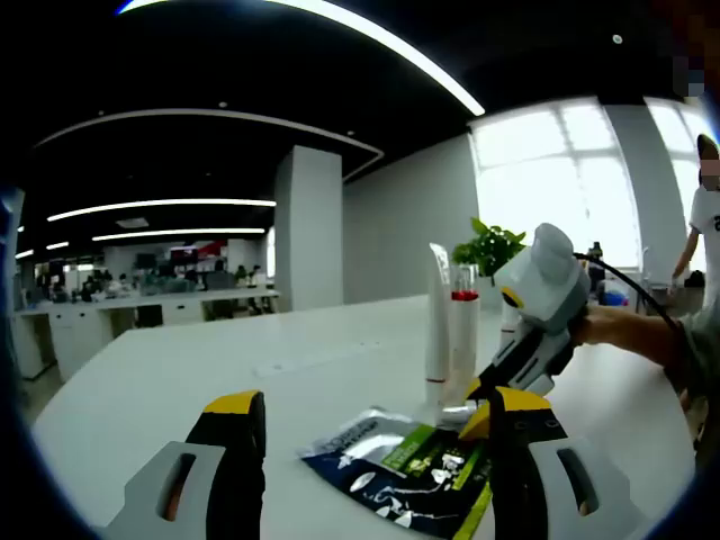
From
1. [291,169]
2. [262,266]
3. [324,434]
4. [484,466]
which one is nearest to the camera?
[484,466]

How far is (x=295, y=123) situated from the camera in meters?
2.281

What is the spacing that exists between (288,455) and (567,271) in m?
0.283

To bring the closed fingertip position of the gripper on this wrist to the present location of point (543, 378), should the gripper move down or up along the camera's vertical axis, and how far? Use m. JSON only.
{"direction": "down", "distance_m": 0.023}

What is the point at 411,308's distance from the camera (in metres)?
1.011

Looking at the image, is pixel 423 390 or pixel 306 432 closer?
pixel 306 432

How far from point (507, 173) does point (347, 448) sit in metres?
2.765

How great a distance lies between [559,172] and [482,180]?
931 millimetres

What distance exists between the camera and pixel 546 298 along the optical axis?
149 mm

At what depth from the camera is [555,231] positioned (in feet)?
0.481

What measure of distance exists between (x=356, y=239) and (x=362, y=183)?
0.968 m

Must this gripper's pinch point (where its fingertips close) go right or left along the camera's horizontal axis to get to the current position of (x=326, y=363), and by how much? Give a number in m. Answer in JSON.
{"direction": "left", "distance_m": 0.079}

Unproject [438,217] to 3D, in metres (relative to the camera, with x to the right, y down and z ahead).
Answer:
(0.814, -0.815, 2.801)

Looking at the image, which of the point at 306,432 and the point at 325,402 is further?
the point at 325,402

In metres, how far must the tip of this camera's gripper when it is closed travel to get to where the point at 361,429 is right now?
0.137

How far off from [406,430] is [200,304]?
2292mm

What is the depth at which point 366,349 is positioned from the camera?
0.493 m

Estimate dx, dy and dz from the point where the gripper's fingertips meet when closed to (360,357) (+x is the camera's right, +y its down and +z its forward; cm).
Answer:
(-2.0, 8.9, 31.9)

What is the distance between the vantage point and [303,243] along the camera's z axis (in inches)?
110.80

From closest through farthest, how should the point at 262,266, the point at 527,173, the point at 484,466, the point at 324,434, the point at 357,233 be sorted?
the point at 484,466 < the point at 324,434 < the point at 527,173 < the point at 357,233 < the point at 262,266

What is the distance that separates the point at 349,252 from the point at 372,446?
159.17 inches

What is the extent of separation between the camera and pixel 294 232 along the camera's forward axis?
274.2cm

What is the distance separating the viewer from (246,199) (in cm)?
414.2

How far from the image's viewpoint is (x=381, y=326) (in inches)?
27.44

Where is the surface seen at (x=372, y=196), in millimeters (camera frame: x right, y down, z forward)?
(12, -1404, 3673)

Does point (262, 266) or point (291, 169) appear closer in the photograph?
point (291, 169)

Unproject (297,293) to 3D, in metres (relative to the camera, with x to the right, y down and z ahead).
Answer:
(-0.890, 0.110, 2.767)
